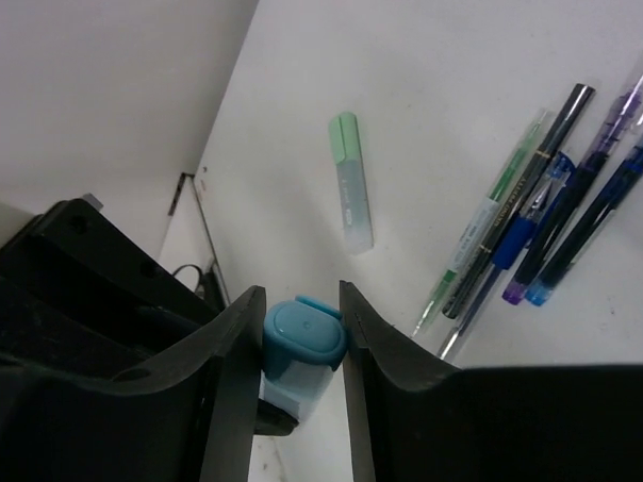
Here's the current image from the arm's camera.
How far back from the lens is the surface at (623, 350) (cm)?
18.3 cm.
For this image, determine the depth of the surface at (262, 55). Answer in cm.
50.3 cm.
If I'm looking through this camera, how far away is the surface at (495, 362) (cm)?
23.2 cm.
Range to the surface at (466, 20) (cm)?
26.3 cm.
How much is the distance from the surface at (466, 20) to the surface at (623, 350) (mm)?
207 mm.
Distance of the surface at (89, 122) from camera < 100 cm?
Yep.
